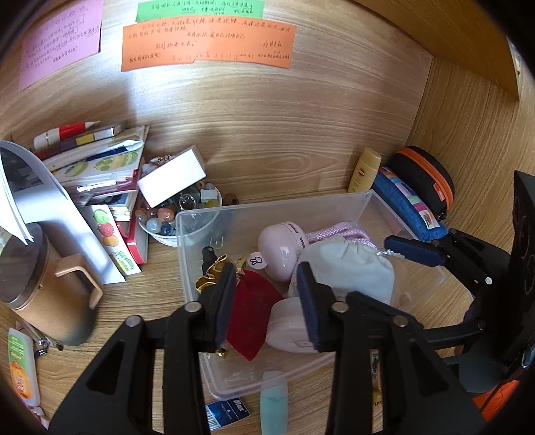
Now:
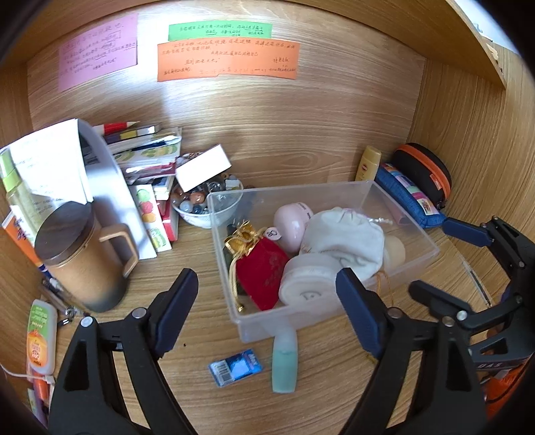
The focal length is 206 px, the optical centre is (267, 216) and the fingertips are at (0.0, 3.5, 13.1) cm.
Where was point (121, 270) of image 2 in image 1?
[87, 301]
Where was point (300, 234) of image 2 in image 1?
[290, 262]
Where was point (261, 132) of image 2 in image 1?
[245, 130]
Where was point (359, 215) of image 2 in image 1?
[365, 247]
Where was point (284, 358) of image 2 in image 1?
[273, 405]
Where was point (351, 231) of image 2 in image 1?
[359, 271]
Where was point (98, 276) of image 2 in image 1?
[61, 316]
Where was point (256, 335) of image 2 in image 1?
[240, 391]
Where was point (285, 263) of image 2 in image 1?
[272, 303]
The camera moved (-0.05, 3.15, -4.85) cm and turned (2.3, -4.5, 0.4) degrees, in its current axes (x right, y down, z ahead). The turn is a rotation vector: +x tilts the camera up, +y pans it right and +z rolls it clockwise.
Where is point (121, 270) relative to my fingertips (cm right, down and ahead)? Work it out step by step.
Match in image 1: (87, 301)
Lens distortion: too large to triangulate
Depth by eye ≈ 19.9 cm
Right of the camera ≈ -17.9 cm
Down from the camera ≈ 6.6 cm
From the fingertips = (right, down, depth) − fingertips = (-17.9, 6.6, 19.9) − (0.0, 3.5, 13.1) = (-17.9, 3.1, 6.8) cm
Between the fingers? no
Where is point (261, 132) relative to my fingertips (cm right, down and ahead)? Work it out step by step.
Match in image 1: (245, 130)
Lens distortion: small
Corrected for the turn = (245, 130) rotated by (-2.3, 4.5, -0.4) degrees = (261, 140)
Disparity in y = 140 − 132 = 8 px, too small to triangulate
Depth by eye ≈ 31.6 cm
Right of the camera ≈ -0.9 cm
Down from the camera ≈ -13.7 cm
From the fingertips = (right, down, depth) − fingertips = (-0.9, -13.7, 31.6) − (0.0, 3.5, 13.1) = (-0.9, -17.2, 18.5) cm
Between the fingers? no
